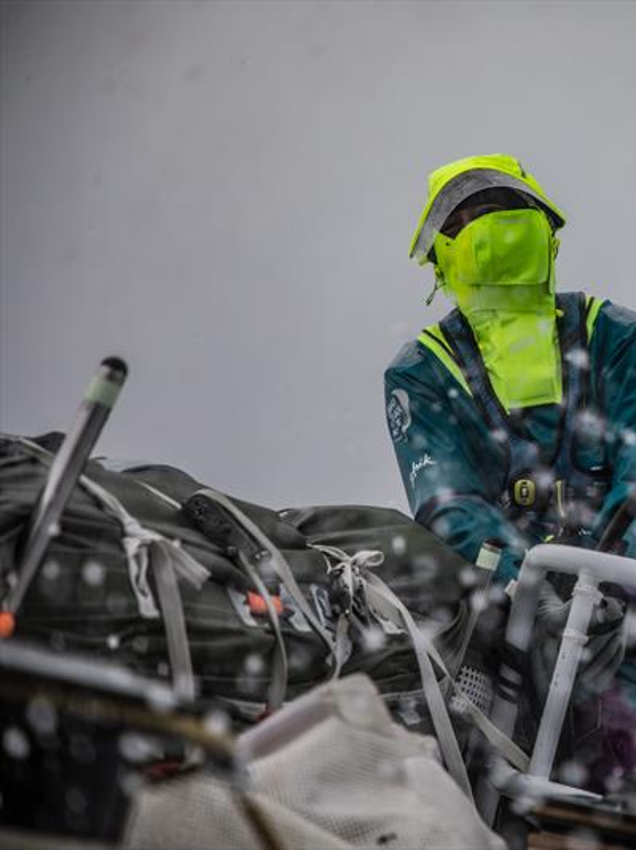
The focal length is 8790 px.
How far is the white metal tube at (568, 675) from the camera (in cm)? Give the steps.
Edges: (592, 574), (537, 779)
Actual size ≈ 34.7 cm
Size in the image = sqrt((592 - 537)^2 + (779 - 574)^2) = 212 px
Depth = focal length * actual size / size in the image = 8790 * 34.7 / 212 = 1438.7 cm
